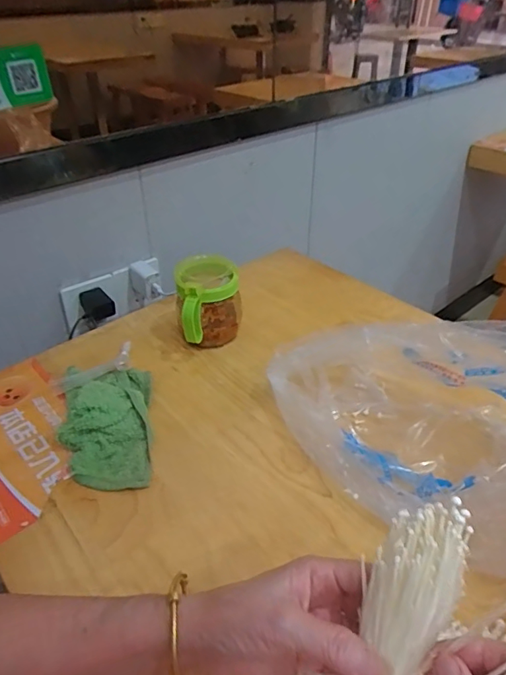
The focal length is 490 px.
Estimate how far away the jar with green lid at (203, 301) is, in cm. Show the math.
Edges: (207, 255), (207, 348)
True size: about 11.9 cm
Apparent size = 348 - 255 = 93 px
Depth = focal length * true size / apparent size = 490 * 11.9 / 93 = 62.7 cm
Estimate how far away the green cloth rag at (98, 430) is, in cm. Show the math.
Edges: (115, 369), (115, 491)
True size: about 12.7 cm
Apparent size = 491 - 369 = 122 px
Depth = focal length * true size / apparent size = 490 * 12.7 / 122 = 51.0 cm
